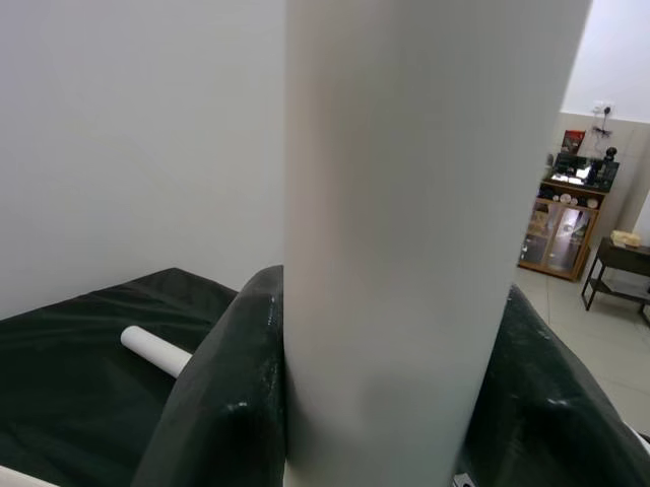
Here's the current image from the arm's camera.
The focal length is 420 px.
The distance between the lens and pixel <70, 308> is 55 centimetres.
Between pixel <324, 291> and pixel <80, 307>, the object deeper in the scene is pixel <80, 307>.
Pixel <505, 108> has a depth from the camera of 5 centimetres.
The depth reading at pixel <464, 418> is 6 centimetres.
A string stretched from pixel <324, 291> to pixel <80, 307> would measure 62 centimetres.
